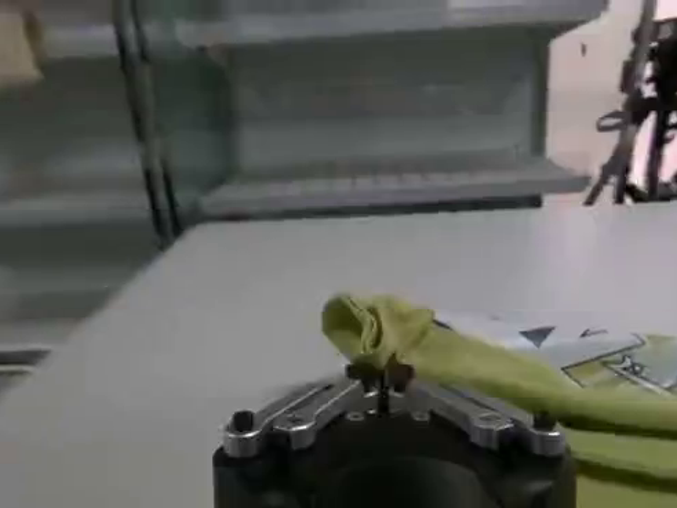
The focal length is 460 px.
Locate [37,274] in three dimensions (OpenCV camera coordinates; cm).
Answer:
(-98.5, 6.6, 150.9)

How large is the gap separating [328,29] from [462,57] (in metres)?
0.52

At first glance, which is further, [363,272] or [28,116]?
[28,116]

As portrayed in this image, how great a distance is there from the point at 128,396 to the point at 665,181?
1.28 metres

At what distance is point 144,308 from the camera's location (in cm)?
40.4

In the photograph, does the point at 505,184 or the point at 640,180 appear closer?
the point at 505,184

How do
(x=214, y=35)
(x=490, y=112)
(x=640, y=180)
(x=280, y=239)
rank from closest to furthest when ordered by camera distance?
(x=280, y=239), (x=214, y=35), (x=640, y=180), (x=490, y=112)

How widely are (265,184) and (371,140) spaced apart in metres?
0.38

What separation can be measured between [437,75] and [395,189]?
1.511 ft

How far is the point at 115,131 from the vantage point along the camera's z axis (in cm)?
137.3

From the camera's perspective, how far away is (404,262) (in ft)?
1.50

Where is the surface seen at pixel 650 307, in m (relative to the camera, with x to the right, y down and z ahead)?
(0.240, 0.041, 0.341)

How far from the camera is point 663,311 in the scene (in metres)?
0.34

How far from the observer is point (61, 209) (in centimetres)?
107.5

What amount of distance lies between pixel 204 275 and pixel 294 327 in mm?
157

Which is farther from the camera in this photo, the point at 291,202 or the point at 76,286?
the point at 76,286

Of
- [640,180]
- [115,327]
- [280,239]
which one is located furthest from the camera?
[640,180]

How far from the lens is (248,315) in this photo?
376 mm

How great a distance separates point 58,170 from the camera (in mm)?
1414

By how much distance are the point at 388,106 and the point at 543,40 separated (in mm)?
464

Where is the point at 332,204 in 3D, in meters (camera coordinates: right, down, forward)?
(-0.012, -0.114, 1.070)

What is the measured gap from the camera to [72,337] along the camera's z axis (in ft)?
1.19

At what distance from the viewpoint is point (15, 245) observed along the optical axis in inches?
58.57
